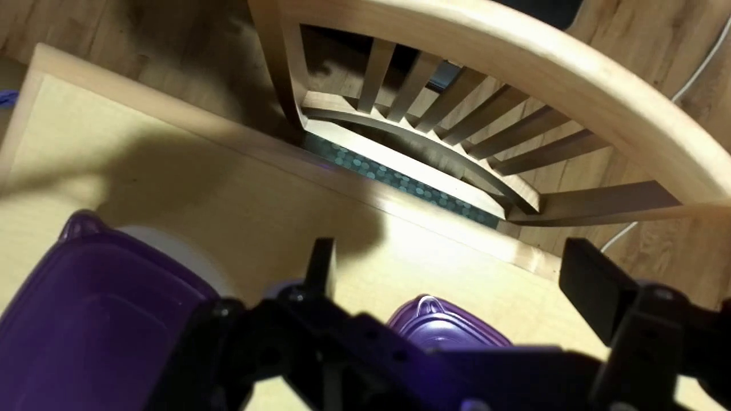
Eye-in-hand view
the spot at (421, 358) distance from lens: 3.3 inches
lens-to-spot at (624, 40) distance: 48.4 inches
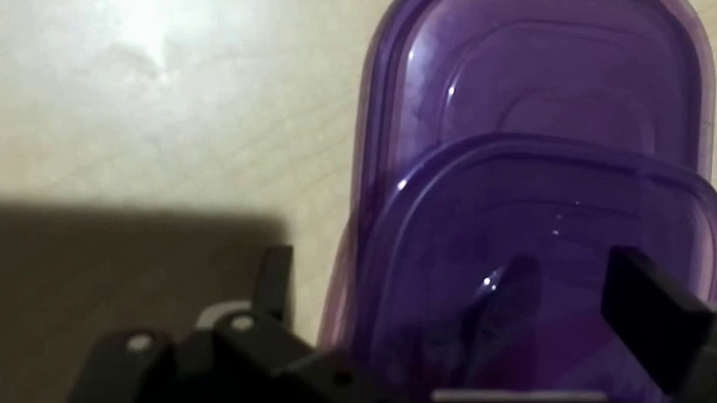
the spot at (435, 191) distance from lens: 7.2 inches
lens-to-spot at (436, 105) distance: 7.2 inches
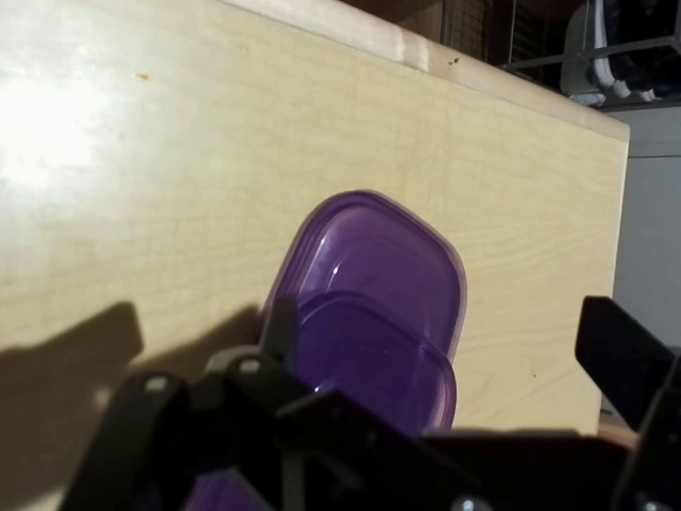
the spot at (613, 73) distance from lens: 53.9 inches
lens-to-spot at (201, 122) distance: 8.4 inches
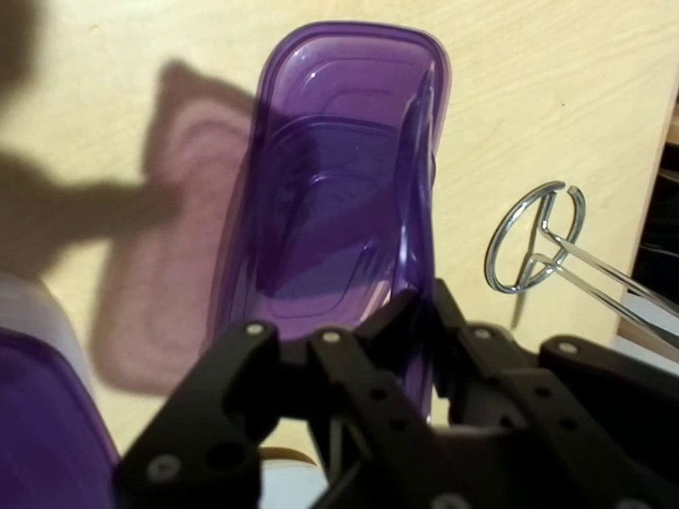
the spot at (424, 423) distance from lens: 3.6 inches
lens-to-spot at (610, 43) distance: 19.0 inches
